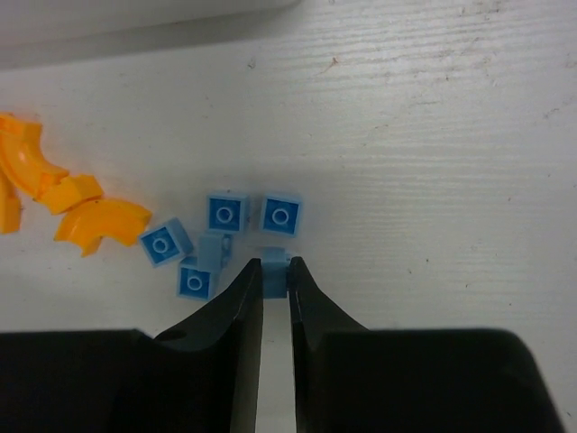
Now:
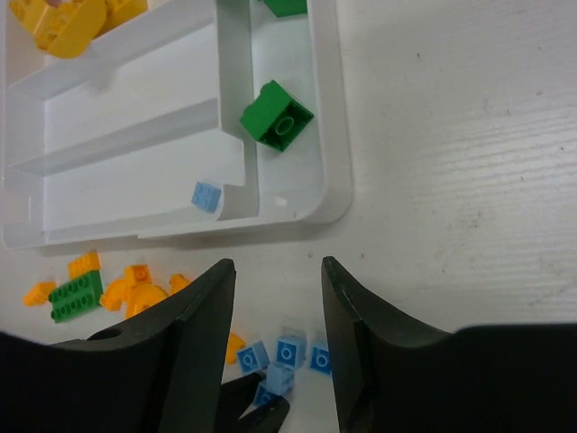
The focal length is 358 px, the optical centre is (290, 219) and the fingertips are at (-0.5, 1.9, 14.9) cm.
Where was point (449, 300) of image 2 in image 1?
[450, 119]
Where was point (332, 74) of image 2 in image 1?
out of view
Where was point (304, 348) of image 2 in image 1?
[250, 204]
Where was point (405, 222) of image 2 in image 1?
[401, 5]
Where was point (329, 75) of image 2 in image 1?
out of view
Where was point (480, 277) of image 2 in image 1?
[493, 85]
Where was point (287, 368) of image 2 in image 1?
[226, 235]
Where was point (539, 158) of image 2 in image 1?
out of view
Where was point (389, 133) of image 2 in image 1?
out of view
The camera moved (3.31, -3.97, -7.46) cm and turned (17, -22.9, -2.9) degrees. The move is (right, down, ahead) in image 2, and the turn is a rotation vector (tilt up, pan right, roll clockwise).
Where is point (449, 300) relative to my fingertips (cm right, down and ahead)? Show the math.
In image 1: (450, 119)
Lens distortion: small
Without the rotation = (450, 119) rotated by (-17, 22.9, 2.9) degrees = (665, 230)
Parallax in x = 665 - 449 = 216 px
Pixels from centre = 665 - 290 = 375 px
Depth = (focal length * move right - pixels from centre * move ahead) / parallax = (358 * 3.31 - 375 * (-7.46)) / 216 = (1184.98 - (-2797.5)) / 216 = 3982.48 / 216 = 18.4 cm
Right of the camera = (x - centre x) * depth / focal length = (449 - 290) * 18.4 / 358 = 8.2 cm
Down from the camera = (y - centre y) * depth / focal length = (300 - 219) * 18.4 / 358 = 4.2 cm
Offset = (right, down, depth) - fingertips = (8.2, 4.2, 18.4) - (-0.5, 1.9, 14.9) = (8.7, 2.3, 3.5) cm
Between the fingers? no
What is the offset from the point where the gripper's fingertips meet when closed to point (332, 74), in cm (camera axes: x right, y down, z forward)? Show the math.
In image 1: out of view, so can't triangulate
Depth ~ 20.0 cm
Right of the camera = (x - centre x) * depth / focal length = (332 - 290) * 20.0 / 358 = 2.3 cm
Down from the camera = (y - centre y) * depth / focal length = (74 - 219) * 20.0 / 358 = -8.1 cm
Offset = (right, down, depth) - fingertips = (2.3, -8.1, 20.0) - (-0.5, 1.9, 14.9) = (2.8, -10.0, 5.1) cm
Between the fingers? no
